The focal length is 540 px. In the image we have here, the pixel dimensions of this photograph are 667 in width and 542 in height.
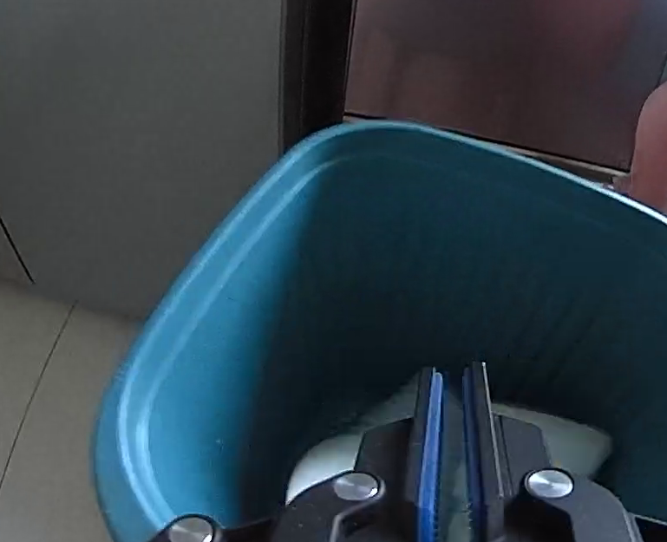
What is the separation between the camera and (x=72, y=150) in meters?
0.612

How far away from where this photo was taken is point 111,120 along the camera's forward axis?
0.564 m

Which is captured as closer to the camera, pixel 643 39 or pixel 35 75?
pixel 643 39

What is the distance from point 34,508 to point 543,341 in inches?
32.56

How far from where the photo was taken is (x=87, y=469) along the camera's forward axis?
2.458ft

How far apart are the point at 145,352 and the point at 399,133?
0.133 meters

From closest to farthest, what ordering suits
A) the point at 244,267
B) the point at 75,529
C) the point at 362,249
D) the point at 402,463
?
1. the point at 402,463
2. the point at 244,267
3. the point at 362,249
4. the point at 75,529

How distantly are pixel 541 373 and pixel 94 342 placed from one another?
83.0 centimetres

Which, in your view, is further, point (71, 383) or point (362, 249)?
point (71, 383)

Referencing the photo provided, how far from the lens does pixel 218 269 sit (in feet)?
0.587

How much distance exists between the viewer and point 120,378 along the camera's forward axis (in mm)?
143

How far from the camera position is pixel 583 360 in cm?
24.0

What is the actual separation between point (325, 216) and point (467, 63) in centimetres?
38.4

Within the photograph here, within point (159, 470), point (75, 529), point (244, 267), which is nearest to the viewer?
point (159, 470)

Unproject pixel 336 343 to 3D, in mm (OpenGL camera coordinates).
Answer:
(1, -38, -282)

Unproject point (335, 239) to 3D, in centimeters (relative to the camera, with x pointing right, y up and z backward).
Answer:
(0.1, 1.4, -24.0)

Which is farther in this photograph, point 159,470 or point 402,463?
point 159,470

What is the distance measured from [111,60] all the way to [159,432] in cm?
47.3

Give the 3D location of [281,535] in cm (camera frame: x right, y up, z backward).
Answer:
(-0.9, -3.8, -7.2)

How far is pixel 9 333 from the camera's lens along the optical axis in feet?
2.891

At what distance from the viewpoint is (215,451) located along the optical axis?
205 millimetres

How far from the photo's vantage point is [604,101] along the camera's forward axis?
515mm

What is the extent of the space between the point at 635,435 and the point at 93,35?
0.575 m
